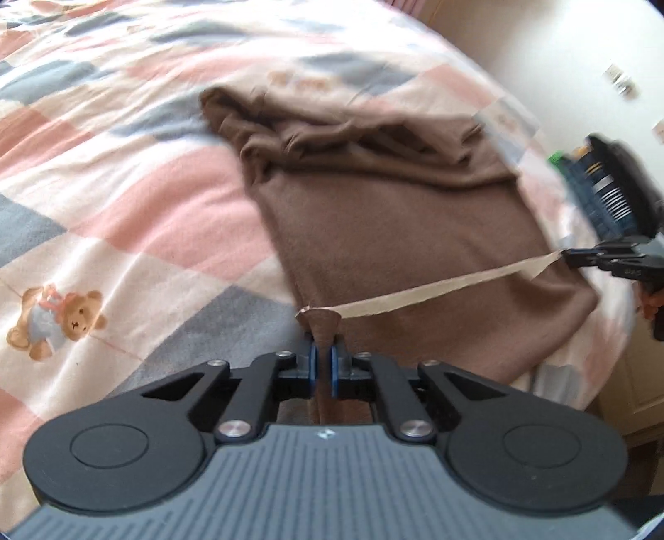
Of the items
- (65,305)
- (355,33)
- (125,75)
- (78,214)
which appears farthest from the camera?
(355,33)

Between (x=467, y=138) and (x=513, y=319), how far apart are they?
27.0cm

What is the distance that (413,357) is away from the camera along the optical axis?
0.182 meters

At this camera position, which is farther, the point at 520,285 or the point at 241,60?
the point at 241,60

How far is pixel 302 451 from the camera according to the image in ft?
0.182

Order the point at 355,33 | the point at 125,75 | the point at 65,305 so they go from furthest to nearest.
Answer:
the point at 355,33
the point at 125,75
the point at 65,305

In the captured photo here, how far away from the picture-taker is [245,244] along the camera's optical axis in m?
0.194

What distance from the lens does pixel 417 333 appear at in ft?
0.627

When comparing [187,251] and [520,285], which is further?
[520,285]

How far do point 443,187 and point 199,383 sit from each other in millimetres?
299

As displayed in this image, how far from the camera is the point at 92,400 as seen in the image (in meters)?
0.121

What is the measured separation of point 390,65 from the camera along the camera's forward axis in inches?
18.16

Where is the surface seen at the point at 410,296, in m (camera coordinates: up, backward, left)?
(-0.020, -0.205, -0.057)

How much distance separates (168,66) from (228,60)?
0.278ft

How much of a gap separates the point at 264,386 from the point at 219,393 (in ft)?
0.049

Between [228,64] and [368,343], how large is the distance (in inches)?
14.95

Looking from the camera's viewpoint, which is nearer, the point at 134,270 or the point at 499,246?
the point at 134,270

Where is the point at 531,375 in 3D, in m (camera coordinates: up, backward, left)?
(-0.095, -0.215, -0.178)

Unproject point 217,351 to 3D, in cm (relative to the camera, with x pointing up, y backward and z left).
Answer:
(-4.6, -15.9, 6.0)

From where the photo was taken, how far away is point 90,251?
159 millimetres

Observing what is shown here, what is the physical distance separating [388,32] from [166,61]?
2.087 ft

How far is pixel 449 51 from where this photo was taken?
779mm

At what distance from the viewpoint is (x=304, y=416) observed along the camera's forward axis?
0.151 m
